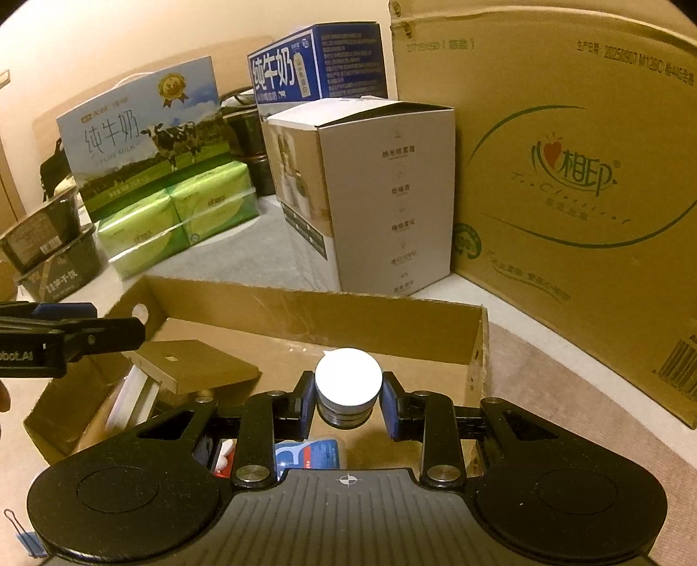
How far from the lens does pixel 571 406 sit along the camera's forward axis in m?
0.203

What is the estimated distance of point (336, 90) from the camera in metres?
0.301

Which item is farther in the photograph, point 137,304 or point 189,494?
point 137,304

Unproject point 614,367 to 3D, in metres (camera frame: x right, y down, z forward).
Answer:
(0.235, 0.058, 0.211)

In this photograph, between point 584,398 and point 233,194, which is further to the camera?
point 233,194

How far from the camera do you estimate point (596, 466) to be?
49 mm

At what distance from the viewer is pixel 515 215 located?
246 mm

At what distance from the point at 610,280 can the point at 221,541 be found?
0.900 ft

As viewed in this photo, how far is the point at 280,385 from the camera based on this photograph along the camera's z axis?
25.8 cm

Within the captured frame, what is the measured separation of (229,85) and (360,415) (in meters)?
1.770

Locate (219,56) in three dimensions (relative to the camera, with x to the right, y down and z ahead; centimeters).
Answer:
(-65.0, -124.3, 120.8)

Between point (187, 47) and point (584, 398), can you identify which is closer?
point (584, 398)

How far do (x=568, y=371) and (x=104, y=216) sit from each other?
0.648 meters

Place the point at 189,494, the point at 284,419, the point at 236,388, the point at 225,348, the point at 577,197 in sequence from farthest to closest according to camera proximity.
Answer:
the point at 225,348 → the point at 236,388 → the point at 577,197 → the point at 284,419 → the point at 189,494

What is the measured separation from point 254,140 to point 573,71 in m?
0.513

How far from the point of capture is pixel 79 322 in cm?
12.0

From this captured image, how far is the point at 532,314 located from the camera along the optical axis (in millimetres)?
278

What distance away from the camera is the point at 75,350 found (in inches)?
4.57

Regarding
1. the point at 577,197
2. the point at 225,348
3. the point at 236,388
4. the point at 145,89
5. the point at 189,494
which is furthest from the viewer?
the point at 145,89

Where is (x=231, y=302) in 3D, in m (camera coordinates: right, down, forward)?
(-0.106, 0.001, 0.284)

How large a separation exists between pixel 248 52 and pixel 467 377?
1820 mm

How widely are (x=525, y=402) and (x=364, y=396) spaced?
16.7 cm

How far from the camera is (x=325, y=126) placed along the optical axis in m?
0.196
